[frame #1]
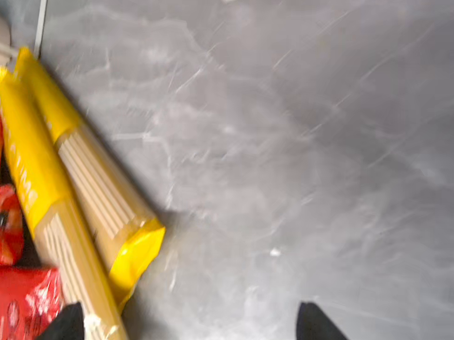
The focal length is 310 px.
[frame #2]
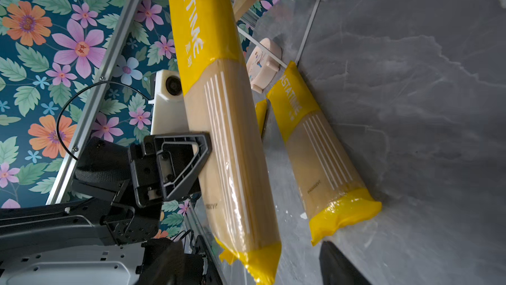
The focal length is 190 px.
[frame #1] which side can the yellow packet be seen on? left
